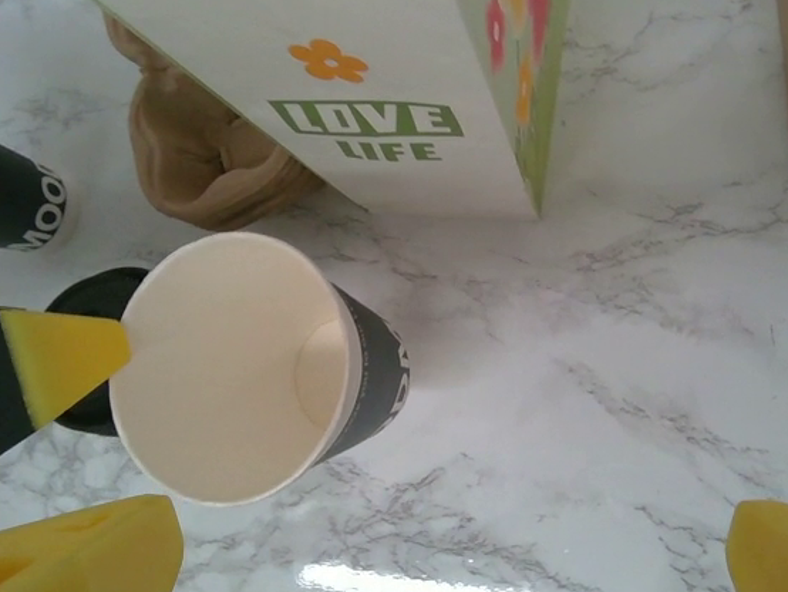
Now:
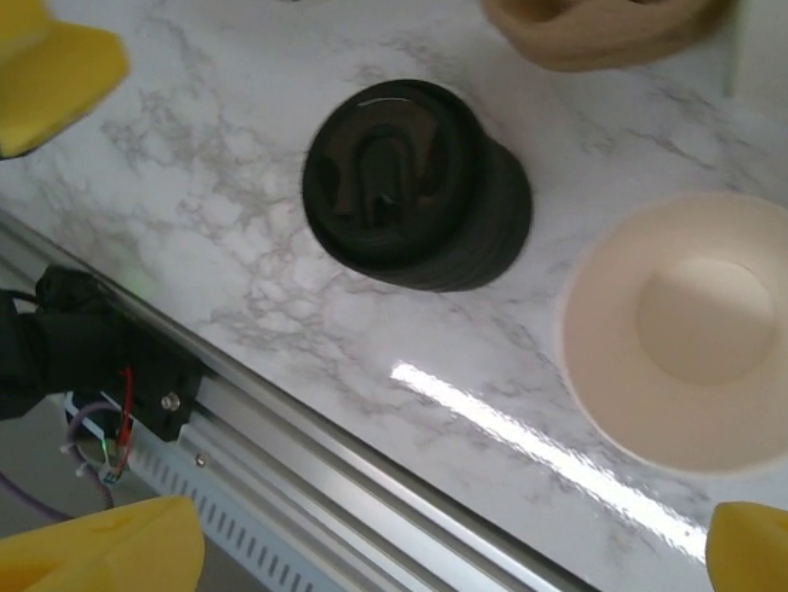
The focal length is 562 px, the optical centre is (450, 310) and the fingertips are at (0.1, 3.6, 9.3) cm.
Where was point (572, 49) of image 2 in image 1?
[223, 211]
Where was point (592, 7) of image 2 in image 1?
[222, 179]
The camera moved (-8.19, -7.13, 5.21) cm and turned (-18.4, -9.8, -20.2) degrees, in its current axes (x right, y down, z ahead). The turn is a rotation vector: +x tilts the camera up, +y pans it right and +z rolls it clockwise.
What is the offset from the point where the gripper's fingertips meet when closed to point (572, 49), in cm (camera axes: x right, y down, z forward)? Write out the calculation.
In image 1: (223, 211)
Lens distortion: small
Without the rotation = (223, 211) rotated by (18.4, 9.8, 20.2) degrees = (389, -46)
Disparity in x = 389 - 572 = -183 px
Pixels from centre = 389 - 450 = -61 px
Depth = (focal length * move right - pixels from centre * move ahead) / disparity = (562 * (-8.19) - (-61) * 5.21) / (-183) = (-4602.78 - (-317.81)) / (-183) = -4284.97 / (-183) = 23.4 cm
Right of the camera = (x - centre x) * depth / focal length = (572 - 450) * 23.4 / 562 = 5.1 cm
Down from the camera = (y - centre y) * depth / focal length = (49 - 310) * 23.4 / 562 = -10.9 cm
Offset = (right, down, depth) - fingertips = (5.1, -10.9, 23.4) - (0.1, 3.6, 9.3) = (5.0, -14.5, 14.1) cm
Between the fingers? no
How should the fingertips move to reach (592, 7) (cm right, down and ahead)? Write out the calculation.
In image 1: (222, 179)
Lens distortion: small
Without the rotation = (222, 179) rotated by (18.4, 9.8, 20.2) degrees = (398, -85)
Disparity in x = 398 - 592 = -194 px
Pixels from centre = 398 - 450 = -52 px
Depth = (focal length * move right - pixels from centre * move ahead) / disparity = (562 * (-8.19) - (-52) * 5.21) / (-194) = (-4602.78 - (-270.92)) / (-194) = -4331.86 / (-194) = 22.3 cm
Right of the camera = (x - centre x) * depth / focal length = (592 - 450) * 22.3 / 562 = 5.6 cm
Down from the camera = (y - centre y) * depth / focal length = (7 - 310) * 22.3 / 562 = -12.0 cm
Offset = (right, down, depth) - fingertips = (5.6, -12.0, 22.3) - (0.1, 3.6, 9.3) = (5.5, -15.6, 13.0) cm
Between the fingers? no
